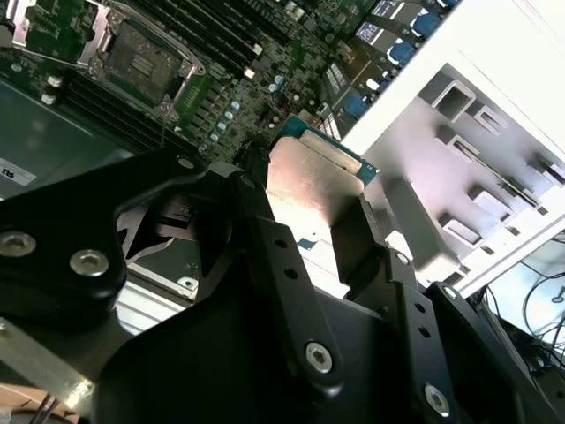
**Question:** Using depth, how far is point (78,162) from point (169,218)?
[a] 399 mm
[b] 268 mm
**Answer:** b

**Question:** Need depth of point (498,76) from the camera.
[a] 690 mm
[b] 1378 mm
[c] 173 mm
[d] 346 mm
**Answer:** d

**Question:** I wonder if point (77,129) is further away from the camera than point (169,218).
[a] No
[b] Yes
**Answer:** b

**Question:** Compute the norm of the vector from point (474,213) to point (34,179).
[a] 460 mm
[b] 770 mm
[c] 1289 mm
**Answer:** a

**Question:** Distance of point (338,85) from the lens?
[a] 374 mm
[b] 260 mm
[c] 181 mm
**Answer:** b

